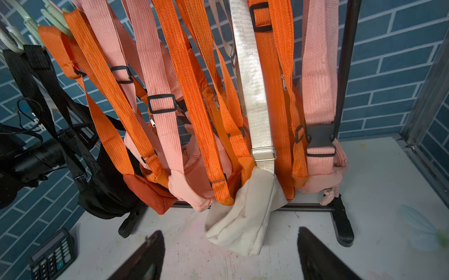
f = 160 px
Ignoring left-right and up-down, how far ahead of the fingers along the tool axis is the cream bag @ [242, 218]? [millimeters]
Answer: About 134 millimeters.
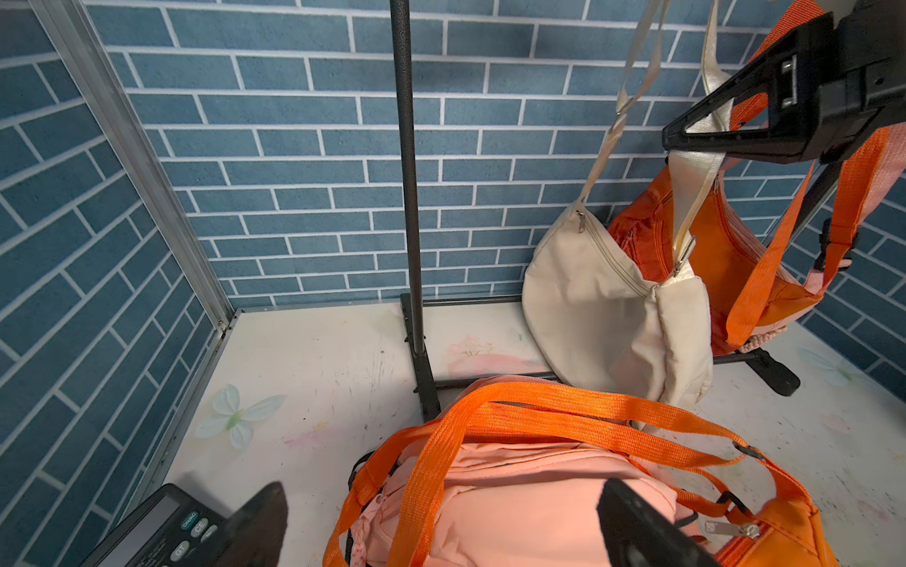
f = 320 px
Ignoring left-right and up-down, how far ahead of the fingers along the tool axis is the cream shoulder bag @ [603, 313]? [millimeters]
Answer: About 340 millimeters.
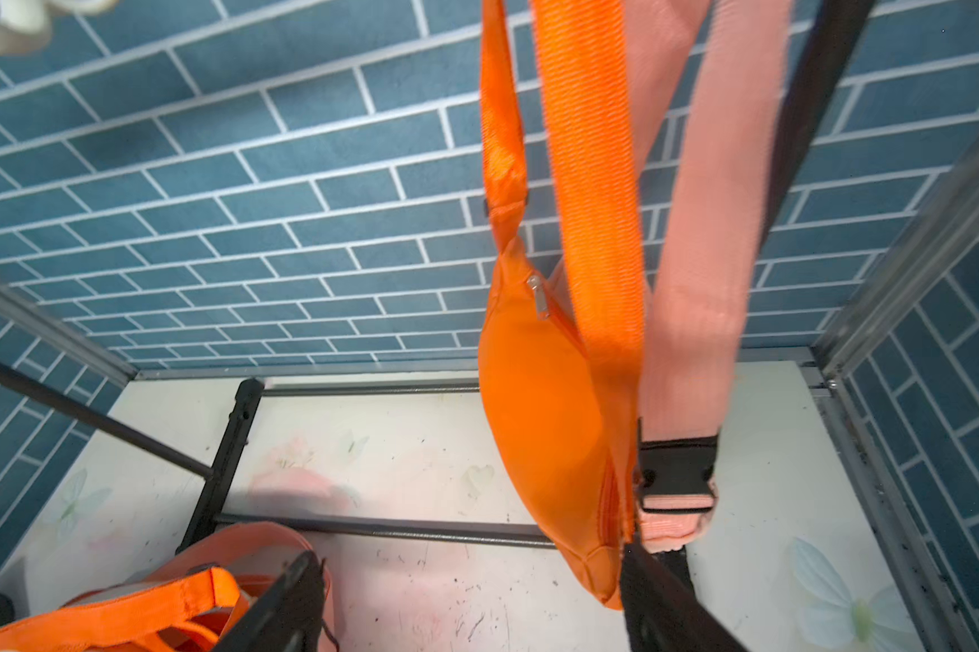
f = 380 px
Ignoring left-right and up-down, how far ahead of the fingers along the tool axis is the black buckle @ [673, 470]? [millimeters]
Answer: About 110 millimeters.
